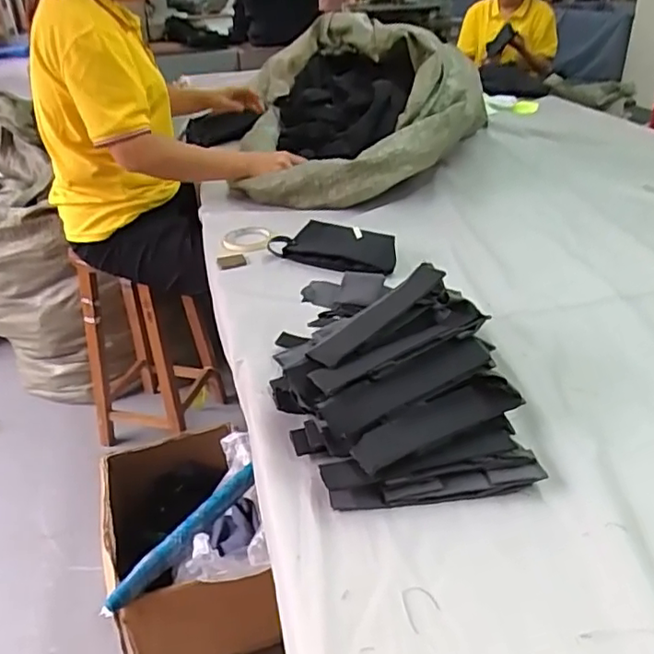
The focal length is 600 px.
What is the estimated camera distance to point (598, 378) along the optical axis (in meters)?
0.694

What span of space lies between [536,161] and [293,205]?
2.052 feet

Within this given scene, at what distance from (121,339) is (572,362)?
1432 mm

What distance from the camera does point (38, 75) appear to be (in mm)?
1184

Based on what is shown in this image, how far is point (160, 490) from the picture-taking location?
137.5 centimetres

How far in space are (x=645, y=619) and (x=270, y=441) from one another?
1.192ft

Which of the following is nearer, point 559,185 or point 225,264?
point 225,264

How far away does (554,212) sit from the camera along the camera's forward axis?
1.257m

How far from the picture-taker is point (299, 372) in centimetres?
62.6

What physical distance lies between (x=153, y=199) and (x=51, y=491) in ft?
2.853

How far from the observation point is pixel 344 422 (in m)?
0.578

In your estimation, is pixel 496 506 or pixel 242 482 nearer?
pixel 496 506

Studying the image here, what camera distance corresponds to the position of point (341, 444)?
1.891 feet

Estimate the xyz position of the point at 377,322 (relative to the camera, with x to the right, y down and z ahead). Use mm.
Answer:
(55, -5, 660)

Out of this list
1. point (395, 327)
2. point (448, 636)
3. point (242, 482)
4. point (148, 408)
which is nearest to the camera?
point (448, 636)

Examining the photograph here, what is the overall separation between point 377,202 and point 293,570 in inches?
32.90

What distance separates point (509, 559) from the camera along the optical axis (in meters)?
0.494

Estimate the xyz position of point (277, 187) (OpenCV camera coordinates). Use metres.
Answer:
(-0.098, -0.279, 1.208)

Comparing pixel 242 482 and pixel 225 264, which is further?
pixel 242 482

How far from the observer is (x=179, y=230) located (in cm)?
130.8

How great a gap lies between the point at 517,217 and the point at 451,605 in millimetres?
954

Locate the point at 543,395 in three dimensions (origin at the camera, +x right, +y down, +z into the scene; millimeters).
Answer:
(237, 75, 664)

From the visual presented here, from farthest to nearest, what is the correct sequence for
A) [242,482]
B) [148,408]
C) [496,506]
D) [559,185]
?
[148,408]
[559,185]
[242,482]
[496,506]
